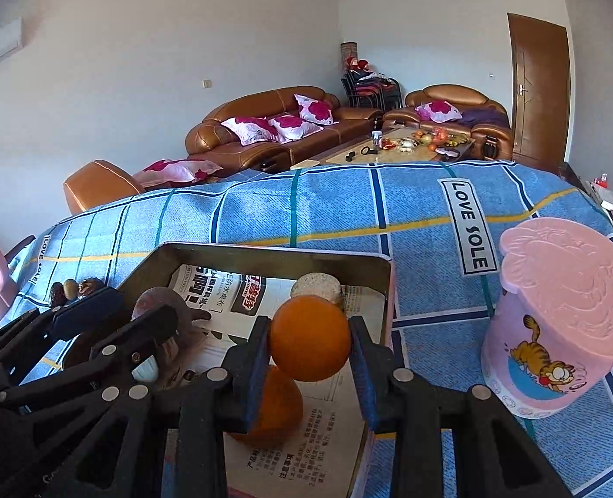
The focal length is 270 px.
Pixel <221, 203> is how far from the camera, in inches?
roughly 10.3 in
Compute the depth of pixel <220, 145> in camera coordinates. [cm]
roughly 212.5 cm
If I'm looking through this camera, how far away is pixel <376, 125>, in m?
roughly 2.934 m
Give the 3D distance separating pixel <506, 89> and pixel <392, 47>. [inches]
roughly 69.2 in
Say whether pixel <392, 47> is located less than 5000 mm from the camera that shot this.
yes
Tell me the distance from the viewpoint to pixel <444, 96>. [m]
roughly 2.673 m
